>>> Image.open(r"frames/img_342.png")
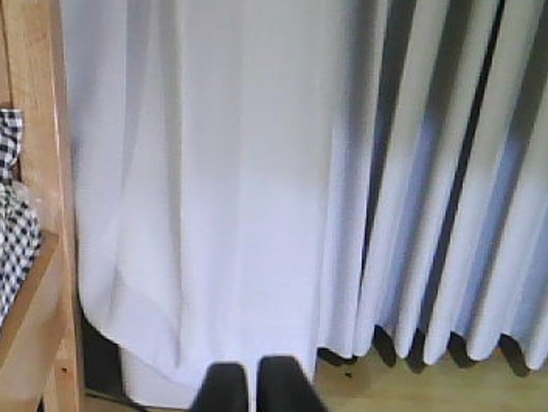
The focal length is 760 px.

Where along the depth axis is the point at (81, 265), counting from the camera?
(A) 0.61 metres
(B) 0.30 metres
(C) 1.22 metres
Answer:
(C)
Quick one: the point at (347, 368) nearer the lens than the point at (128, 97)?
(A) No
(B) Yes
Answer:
(A)
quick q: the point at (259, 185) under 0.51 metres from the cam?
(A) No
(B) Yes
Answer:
(A)
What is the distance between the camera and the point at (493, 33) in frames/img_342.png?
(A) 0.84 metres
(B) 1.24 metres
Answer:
(B)
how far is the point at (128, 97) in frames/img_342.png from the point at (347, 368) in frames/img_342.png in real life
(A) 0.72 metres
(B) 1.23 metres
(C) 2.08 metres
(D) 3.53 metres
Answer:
(A)
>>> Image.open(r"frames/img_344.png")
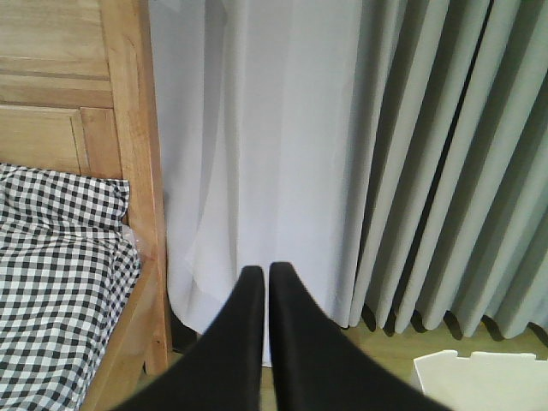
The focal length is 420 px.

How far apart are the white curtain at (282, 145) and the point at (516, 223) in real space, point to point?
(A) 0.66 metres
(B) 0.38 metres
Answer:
(A)
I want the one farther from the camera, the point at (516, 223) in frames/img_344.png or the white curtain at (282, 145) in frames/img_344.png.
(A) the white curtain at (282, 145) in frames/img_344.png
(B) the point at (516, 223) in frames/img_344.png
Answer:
(B)
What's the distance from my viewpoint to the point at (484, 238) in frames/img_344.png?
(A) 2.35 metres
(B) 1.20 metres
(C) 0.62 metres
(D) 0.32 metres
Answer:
(B)
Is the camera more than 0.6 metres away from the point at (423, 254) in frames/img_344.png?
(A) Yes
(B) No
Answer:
(A)
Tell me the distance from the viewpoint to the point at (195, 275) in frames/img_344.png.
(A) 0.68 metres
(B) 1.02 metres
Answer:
(B)
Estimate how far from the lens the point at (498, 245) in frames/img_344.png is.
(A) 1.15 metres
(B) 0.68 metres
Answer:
(A)
